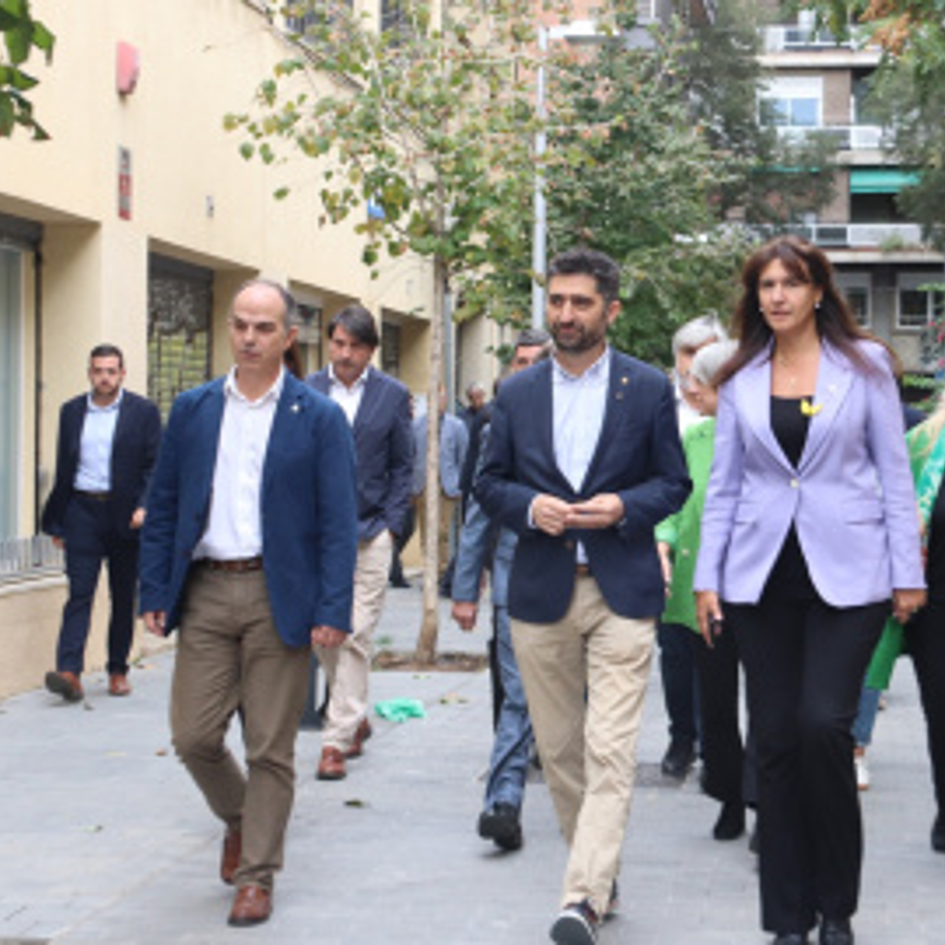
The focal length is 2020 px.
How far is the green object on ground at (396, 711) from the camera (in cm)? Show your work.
Edges: (373, 710), (424, 710)
Physical size ≈ 29.3 cm
Size in the image = 424 - 373 = 51 px
Distance from the camera = focal length × physical size / size in the image = 2020 × 29.3 / 51 = 1160.5 cm
